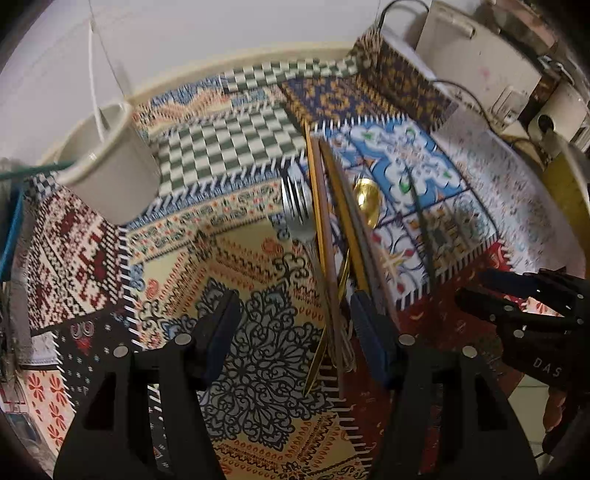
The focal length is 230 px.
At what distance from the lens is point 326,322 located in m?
0.159

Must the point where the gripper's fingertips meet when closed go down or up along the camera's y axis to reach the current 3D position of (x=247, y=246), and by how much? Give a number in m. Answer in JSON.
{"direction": "up", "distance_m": 0.028}

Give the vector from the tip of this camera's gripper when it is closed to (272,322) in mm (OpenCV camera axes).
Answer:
(-17, 28, 29)

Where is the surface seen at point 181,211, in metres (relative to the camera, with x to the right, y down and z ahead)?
(-0.107, -0.025, 0.192)

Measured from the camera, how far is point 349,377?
0.144 metres

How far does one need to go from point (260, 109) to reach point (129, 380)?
0.294 metres

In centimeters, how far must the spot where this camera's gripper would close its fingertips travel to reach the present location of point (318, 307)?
4.3

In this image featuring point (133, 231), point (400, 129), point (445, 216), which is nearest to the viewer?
point (133, 231)

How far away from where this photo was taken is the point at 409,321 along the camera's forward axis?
162 millimetres

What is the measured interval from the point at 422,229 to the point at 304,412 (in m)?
0.193

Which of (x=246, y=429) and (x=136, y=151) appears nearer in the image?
(x=246, y=429)

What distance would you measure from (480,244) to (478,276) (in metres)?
0.039

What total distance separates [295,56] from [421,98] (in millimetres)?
210

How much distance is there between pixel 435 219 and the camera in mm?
202

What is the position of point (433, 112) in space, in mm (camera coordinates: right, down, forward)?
(199, -182, 246)

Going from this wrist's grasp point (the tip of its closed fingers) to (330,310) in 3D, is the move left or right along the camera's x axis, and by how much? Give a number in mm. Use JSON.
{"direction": "right", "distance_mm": 26}

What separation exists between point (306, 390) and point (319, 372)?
0.018 metres

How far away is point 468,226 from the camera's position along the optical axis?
20.1 cm

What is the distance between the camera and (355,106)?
0.881 feet

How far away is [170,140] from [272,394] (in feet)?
0.941

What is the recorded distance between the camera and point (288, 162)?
21.8 centimetres

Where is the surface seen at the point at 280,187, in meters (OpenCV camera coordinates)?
(-0.014, -0.047, 0.206)

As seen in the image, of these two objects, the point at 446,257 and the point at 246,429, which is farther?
the point at 446,257

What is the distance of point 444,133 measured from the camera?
0.828 feet

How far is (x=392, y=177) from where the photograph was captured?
8.61 inches

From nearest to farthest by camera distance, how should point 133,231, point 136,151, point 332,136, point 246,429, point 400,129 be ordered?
point 246,429
point 136,151
point 133,231
point 332,136
point 400,129

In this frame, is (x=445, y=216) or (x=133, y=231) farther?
(x=445, y=216)
